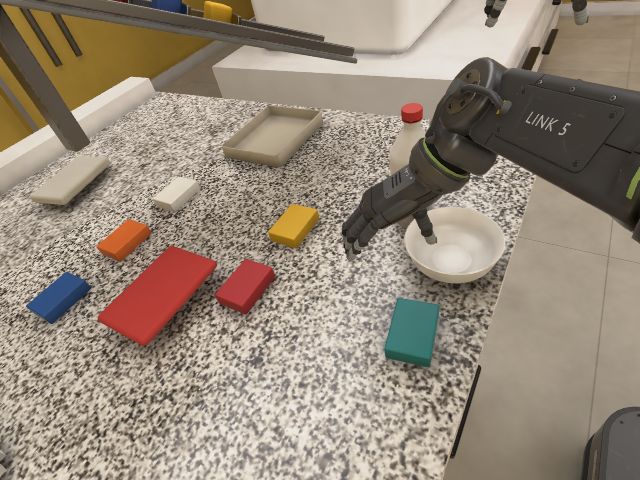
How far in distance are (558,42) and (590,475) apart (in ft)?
10.931

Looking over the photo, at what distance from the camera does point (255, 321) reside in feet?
2.108

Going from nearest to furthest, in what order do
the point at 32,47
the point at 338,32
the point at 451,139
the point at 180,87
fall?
the point at 451,139
the point at 338,32
the point at 32,47
the point at 180,87

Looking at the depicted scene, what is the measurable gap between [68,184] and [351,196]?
2.316 feet

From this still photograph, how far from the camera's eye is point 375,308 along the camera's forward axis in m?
0.620

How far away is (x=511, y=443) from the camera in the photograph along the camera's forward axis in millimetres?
1252

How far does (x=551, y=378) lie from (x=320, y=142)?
1138mm

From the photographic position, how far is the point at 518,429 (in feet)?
4.187

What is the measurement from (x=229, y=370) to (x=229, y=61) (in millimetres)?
2236

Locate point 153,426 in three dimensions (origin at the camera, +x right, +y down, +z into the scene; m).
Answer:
(-0.229, 0.257, 0.546)

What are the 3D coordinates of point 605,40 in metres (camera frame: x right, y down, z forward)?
(2.218, -1.550, 3.085)

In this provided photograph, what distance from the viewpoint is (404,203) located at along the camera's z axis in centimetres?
41.7

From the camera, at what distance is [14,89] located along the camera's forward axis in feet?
9.908

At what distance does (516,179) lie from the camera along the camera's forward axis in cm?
77.6

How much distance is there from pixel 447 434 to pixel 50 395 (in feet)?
1.912

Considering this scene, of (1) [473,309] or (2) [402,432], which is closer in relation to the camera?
(2) [402,432]

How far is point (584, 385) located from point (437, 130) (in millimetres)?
1367

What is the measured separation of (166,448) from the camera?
0.522m

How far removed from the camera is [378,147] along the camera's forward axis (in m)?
0.940

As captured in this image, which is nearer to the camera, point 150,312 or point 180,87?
point 150,312

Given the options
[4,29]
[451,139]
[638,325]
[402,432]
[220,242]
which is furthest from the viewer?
[638,325]

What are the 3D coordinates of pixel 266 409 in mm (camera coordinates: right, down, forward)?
(-72, 229, 536)
